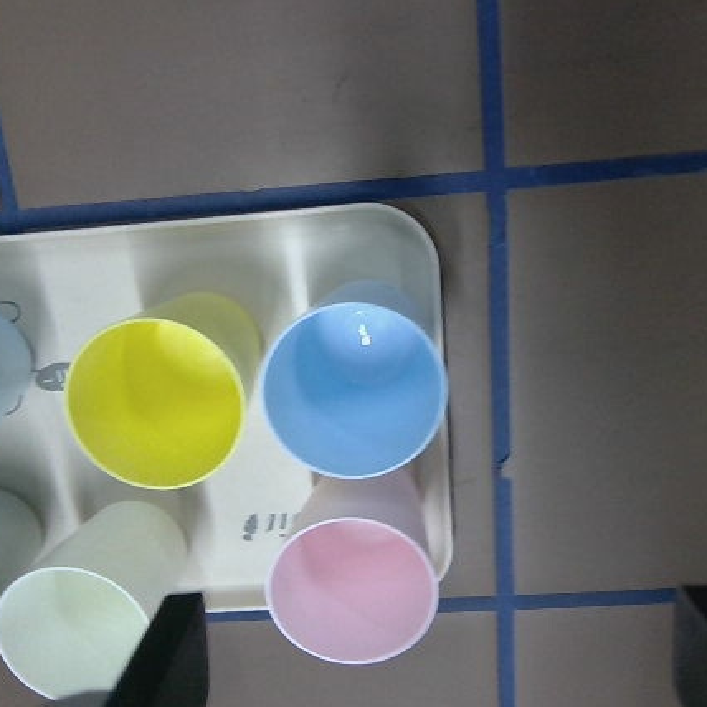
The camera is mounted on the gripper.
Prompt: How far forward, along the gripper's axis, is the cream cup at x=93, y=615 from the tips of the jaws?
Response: 19.6 centimeters ahead.

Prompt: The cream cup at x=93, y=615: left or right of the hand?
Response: The answer is left.

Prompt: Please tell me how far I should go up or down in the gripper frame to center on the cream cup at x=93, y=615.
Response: Go 10.3 centimeters down.

